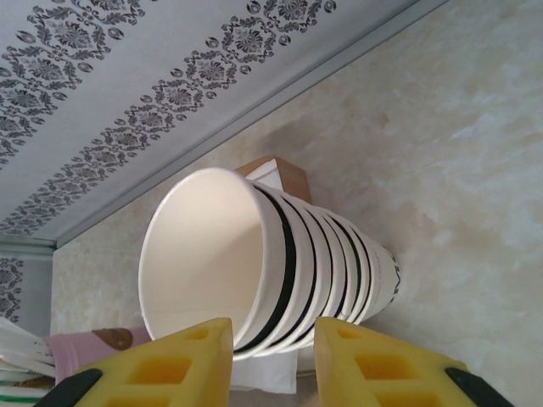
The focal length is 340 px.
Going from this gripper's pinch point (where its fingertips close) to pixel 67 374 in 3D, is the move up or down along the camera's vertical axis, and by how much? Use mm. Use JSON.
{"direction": "down", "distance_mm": 128}

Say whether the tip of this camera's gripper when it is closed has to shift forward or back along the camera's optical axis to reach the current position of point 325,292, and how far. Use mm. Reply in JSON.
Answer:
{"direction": "forward", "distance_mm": 65}

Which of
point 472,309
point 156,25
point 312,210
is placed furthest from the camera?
point 156,25

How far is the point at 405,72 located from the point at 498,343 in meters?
0.254

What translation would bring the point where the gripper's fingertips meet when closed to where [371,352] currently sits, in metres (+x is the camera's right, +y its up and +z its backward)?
(0.021, 0.004, 0.022)

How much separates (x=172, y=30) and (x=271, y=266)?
1.024ft

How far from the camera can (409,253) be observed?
11.69 inches

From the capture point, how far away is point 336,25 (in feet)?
1.212

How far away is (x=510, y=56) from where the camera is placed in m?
0.280

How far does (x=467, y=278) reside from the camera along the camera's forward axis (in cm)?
26.8

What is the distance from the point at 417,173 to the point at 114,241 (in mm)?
508

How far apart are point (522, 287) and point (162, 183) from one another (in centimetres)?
48.4

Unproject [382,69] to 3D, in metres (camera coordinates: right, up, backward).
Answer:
(0.115, 0.143, -0.347)

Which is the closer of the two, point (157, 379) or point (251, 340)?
point (157, 379)

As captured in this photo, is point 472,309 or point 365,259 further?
point 472,309

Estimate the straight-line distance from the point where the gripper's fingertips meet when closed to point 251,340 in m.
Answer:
0.050

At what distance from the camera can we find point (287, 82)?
43.2 cm

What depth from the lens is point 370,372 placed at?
7.2 centimetres

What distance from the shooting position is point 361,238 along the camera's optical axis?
21.1 centimetres

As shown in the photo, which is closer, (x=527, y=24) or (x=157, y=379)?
(x=157, y=379)

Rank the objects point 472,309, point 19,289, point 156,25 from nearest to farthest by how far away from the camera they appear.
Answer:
1. point 472,309
2. point 156,25
3. point 19,289

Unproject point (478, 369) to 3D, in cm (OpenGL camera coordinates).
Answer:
(15.8, -12.4, -25.2)

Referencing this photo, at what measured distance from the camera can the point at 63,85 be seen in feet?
1.243

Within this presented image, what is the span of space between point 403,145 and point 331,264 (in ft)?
0.659

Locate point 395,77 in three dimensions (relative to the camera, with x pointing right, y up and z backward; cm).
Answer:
(12.6, 13.2, -33.6)

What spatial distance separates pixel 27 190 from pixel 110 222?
14.1 centimetres

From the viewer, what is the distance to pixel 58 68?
35.7cm
